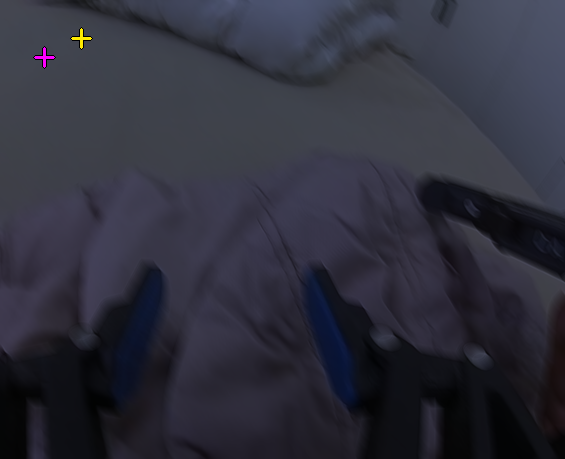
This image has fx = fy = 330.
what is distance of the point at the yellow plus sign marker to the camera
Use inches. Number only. 17.8
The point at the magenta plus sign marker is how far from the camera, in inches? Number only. 14.9
